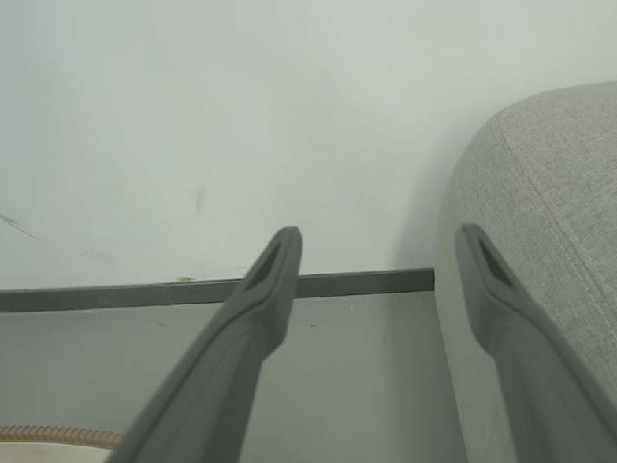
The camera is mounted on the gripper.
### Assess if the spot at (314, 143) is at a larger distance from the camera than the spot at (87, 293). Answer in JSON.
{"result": false}

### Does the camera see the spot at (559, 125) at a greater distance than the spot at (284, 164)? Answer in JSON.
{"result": false}

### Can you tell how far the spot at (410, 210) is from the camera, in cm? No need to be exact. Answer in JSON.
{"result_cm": 46}

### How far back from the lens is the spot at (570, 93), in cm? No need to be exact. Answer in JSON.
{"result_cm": 27}

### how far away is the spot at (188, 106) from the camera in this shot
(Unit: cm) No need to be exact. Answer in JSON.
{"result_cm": 40}

